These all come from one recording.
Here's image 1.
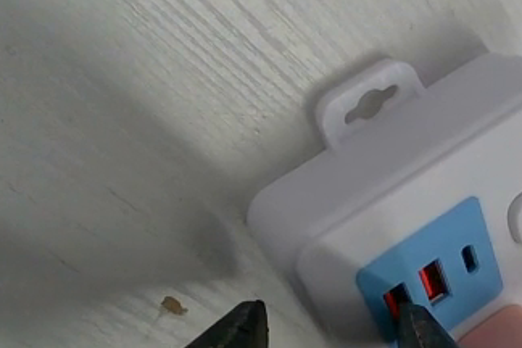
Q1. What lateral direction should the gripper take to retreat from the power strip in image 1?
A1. left

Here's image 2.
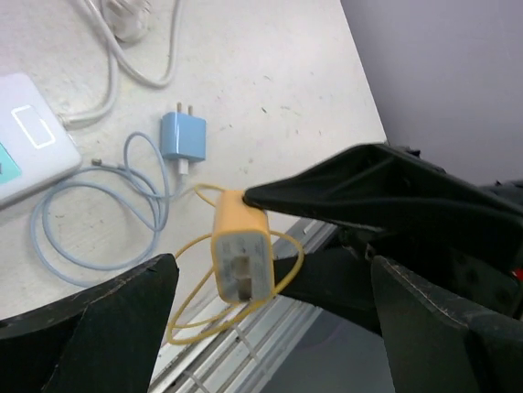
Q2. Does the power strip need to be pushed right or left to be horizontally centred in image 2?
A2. right

